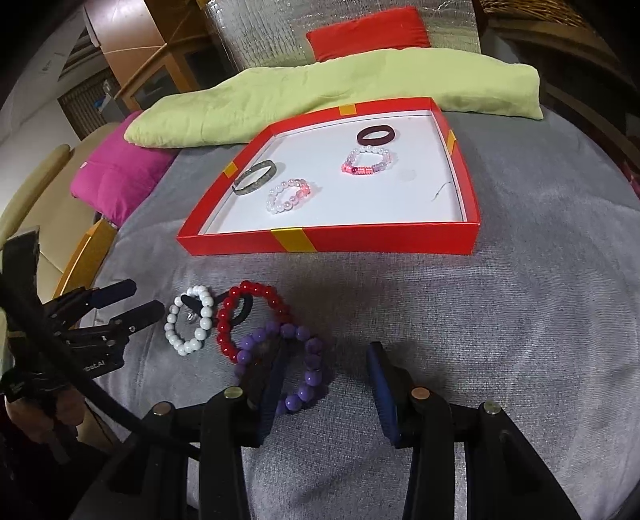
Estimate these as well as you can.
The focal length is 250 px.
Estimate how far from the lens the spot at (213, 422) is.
About 6 centimetres.

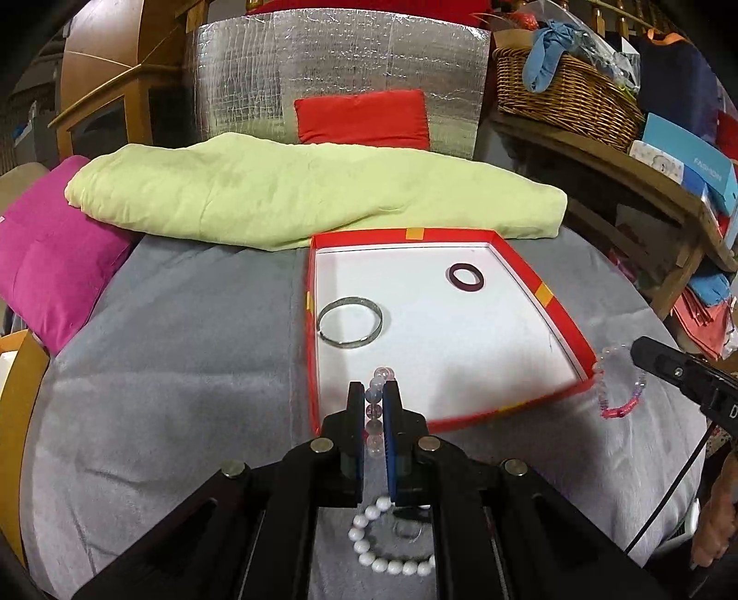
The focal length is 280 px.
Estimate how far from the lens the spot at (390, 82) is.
About 69 centimetres.

